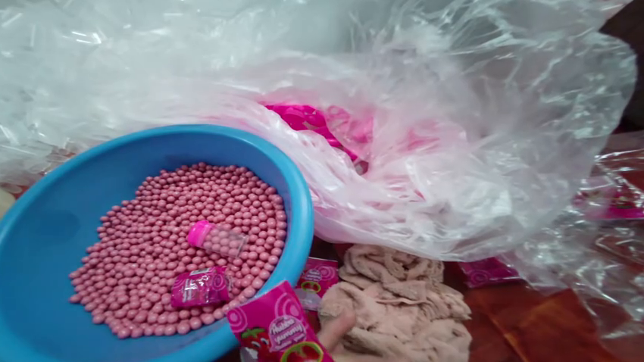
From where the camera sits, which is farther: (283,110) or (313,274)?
(283,110)

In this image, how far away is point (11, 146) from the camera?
33.3cm

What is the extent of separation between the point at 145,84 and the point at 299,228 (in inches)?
12.20

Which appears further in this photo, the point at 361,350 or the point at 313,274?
the point at 313,274

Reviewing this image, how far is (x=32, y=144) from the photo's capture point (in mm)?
339

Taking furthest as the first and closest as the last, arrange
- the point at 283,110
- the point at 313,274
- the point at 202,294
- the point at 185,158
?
1. the point at 283,110
2. the point at 185,158
3. the point at 313,274
4. the point at 202,294

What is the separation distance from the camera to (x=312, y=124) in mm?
397

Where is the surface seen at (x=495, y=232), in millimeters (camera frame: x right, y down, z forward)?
(140, 58, 234)

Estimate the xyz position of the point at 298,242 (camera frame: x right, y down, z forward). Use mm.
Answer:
(-20, 65, 187)

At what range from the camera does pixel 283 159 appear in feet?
0.800

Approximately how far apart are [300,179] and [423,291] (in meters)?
0.179

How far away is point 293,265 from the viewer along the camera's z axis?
176 mm

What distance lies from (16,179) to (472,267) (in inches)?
27.03

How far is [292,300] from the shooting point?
12.2 centimetres

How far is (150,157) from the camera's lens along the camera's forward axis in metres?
0.287

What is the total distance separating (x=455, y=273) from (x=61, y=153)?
2.122ft

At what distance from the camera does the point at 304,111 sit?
39.4cm

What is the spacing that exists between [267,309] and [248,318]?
0.036ft

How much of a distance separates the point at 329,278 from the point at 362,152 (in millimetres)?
216

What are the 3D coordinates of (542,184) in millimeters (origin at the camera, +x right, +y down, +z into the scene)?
(160, 5, 223)

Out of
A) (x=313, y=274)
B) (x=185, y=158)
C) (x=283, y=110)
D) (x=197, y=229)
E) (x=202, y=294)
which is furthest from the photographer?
(x=283, y=110)

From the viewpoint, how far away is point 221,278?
200mm

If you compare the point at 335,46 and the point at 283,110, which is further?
the point at 283,110
